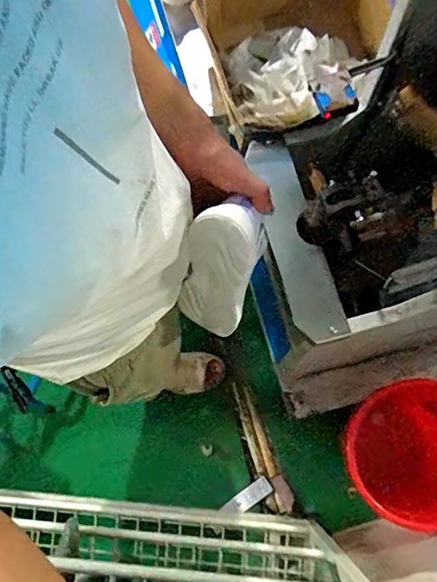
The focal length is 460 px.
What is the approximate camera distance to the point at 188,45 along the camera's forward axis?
979 mm

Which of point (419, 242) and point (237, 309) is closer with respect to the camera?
point (237, 309)

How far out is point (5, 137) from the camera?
0.258 metres

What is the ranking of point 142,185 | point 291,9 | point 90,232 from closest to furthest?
point 90,232, point 142,185, point 291,9

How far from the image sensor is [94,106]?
1.065 ft

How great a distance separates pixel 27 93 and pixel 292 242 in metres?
0.564

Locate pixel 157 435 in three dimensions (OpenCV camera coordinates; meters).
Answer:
(-0.193, 0.462, 1.473)

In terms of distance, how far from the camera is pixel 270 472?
4.617 feet

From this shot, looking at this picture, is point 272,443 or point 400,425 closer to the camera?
point 400,425

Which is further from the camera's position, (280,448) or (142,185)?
(280,448)

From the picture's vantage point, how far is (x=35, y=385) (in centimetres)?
145.4

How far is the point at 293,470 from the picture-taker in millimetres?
1391

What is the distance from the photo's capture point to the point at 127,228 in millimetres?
404

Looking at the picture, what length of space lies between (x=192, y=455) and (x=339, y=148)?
1.045m

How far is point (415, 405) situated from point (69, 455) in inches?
38.97

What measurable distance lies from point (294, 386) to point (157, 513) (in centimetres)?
49.6

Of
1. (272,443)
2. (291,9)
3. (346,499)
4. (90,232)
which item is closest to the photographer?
(90,232)

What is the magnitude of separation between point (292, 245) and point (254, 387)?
32.15 inches

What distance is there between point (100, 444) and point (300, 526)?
644 millimetres

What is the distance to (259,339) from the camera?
1.500 meters

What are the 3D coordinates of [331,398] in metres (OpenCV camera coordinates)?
(0.316, 0.299, 1.291)

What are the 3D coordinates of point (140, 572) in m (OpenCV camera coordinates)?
(-0.121, 0.439, 0.720)

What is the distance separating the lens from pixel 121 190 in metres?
0.396
